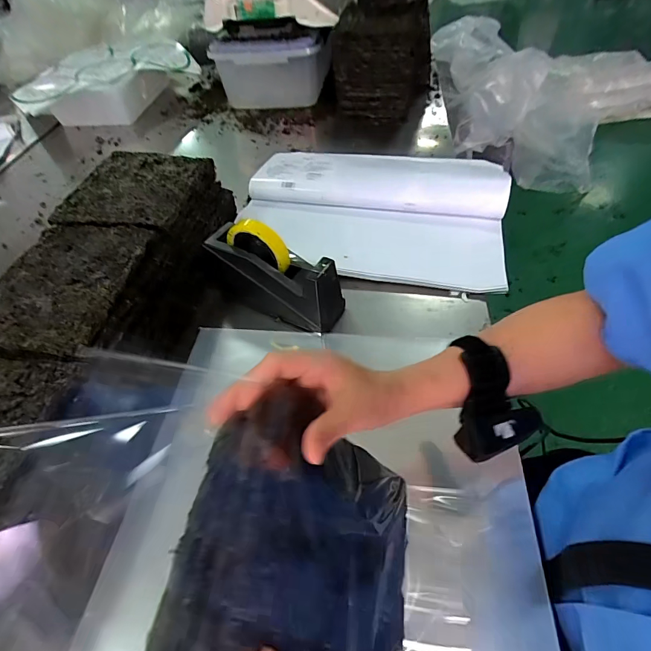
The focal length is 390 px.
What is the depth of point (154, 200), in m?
0.589
